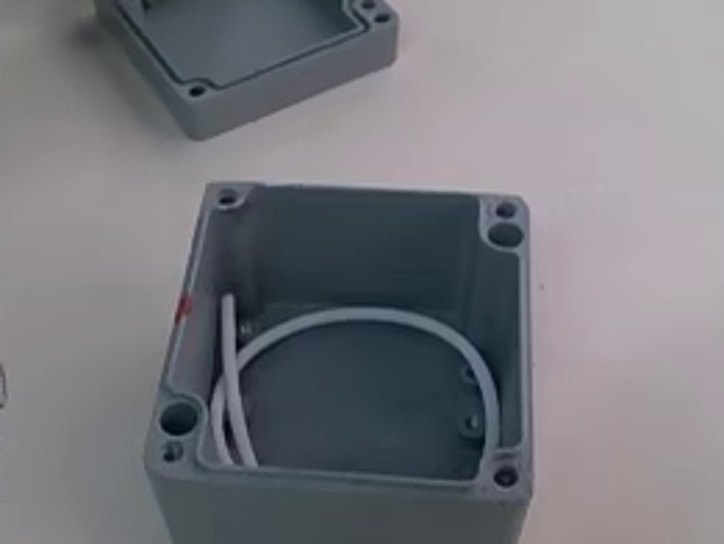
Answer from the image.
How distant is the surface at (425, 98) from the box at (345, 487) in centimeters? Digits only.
15.7
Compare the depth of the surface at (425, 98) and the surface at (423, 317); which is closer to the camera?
surface at (423, 317)
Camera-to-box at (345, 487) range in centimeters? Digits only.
19.3
